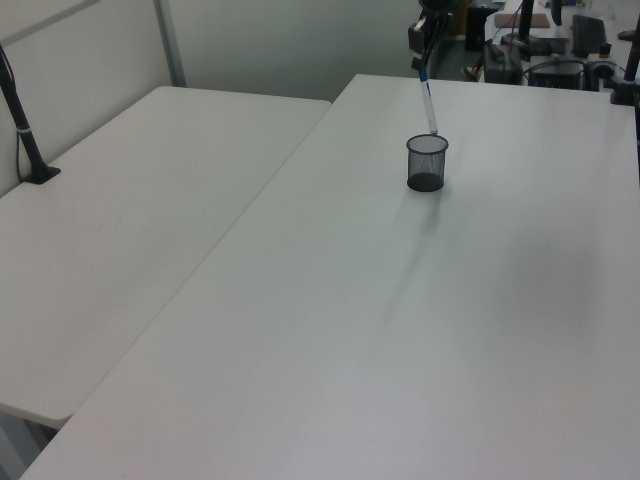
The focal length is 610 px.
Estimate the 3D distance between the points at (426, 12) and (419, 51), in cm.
7.2
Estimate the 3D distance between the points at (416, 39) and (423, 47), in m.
0.033
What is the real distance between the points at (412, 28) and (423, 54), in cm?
7.8
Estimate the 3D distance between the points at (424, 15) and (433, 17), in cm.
1.8
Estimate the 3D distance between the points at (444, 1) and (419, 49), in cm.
9.5
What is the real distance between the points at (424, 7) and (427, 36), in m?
0.065
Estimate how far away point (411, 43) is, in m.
1.138
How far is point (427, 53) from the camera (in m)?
1.188
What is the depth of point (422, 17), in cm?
110.7
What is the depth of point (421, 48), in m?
1.137
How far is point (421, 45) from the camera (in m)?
1.130
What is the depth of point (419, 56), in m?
1.169
